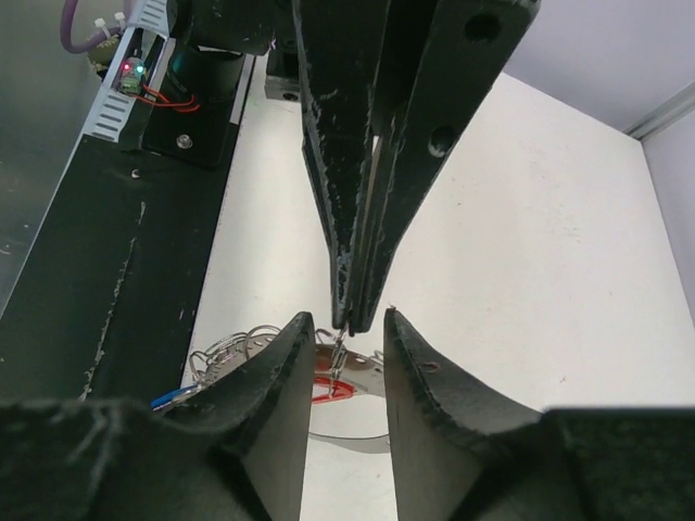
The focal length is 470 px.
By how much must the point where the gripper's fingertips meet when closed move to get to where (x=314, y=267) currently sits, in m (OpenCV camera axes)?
(-0.033, -0.012, 0.310)

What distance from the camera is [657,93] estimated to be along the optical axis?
31.29 inches

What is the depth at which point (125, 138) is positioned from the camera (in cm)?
43.0

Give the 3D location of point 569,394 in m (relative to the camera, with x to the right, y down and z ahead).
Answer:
(0.256, 0.155, 0.534)

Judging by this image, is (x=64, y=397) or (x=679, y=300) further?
(x=679, y=300)

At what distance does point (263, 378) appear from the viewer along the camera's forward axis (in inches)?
3.54

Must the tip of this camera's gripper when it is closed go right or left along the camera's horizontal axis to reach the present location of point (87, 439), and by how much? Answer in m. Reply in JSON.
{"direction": "left", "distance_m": 0.018}

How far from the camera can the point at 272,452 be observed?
0.07m

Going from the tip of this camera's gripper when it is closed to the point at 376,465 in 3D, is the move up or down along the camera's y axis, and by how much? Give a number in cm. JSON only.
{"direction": "down", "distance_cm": 15.9}

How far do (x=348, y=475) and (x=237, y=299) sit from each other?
178 mm

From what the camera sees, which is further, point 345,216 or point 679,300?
point 679,300

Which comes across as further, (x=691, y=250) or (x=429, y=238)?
(x=691, y=250)

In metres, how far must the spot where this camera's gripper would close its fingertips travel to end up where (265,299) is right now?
0.28

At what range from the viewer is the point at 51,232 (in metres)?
0.37

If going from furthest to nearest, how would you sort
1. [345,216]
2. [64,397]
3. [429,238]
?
[429,238] → [64,397] → [345,216]

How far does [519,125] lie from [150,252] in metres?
0.57

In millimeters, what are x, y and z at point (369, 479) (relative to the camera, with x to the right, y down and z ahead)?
(19, 187, 398)

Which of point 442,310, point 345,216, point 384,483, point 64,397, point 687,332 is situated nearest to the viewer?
point 345,216

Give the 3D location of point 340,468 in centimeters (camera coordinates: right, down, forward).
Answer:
(-0.6, 17.4, 39.1)

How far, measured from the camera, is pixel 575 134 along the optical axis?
2.524 feet

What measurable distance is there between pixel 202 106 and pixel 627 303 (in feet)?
1.99

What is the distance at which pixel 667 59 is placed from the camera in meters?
0.73

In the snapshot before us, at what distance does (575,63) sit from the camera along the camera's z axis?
0.76 meters

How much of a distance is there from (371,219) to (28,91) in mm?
406

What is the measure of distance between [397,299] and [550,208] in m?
0.31

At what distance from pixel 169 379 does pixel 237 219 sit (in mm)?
157

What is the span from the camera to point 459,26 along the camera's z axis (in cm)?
11.0
